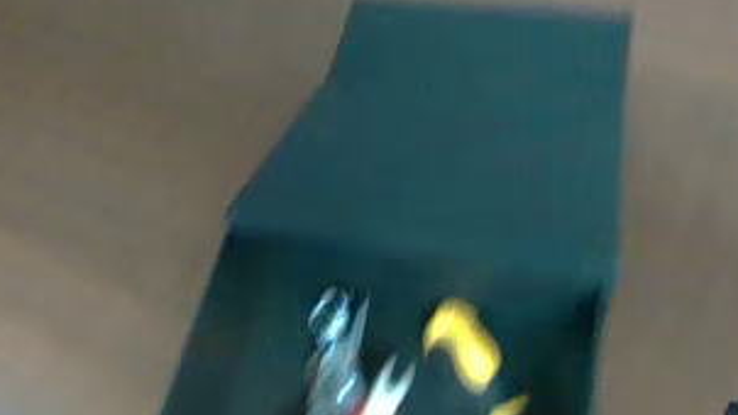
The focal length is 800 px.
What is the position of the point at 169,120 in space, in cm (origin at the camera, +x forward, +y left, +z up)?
(57.0, 14.6, 6.3)

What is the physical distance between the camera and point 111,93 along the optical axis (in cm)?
59.3

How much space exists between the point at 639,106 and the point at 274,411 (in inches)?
11.72

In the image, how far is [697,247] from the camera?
1.527ft

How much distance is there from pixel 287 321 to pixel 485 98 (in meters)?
0.197

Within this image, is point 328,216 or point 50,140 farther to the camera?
point 50,140

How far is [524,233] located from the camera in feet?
1.326

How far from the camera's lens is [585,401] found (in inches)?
16.27

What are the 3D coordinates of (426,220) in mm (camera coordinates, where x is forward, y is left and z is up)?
(412, -29, -6)

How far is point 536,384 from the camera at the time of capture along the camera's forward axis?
43.4 cm

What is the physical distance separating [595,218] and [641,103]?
0.466 ft

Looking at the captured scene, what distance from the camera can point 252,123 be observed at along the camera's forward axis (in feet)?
1.830

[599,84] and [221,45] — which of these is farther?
[221,45]

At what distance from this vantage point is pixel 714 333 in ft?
1.446

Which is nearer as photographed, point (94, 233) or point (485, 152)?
point (485, 152)

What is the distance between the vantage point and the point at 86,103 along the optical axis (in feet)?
1.937

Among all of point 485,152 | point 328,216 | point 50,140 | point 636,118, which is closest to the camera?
point 328,216

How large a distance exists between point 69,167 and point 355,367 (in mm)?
275

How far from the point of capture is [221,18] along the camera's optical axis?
2.018 feet

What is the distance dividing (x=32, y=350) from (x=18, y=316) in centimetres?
2.8

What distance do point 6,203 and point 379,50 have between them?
0.291 metres

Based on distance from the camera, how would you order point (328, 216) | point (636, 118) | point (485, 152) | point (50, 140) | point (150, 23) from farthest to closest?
point (150, 23)
point (50, 140)
point (636, 118)
point (485, 152)
point (328, 216)

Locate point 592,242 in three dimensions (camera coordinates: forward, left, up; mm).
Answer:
(396, -109, -17)
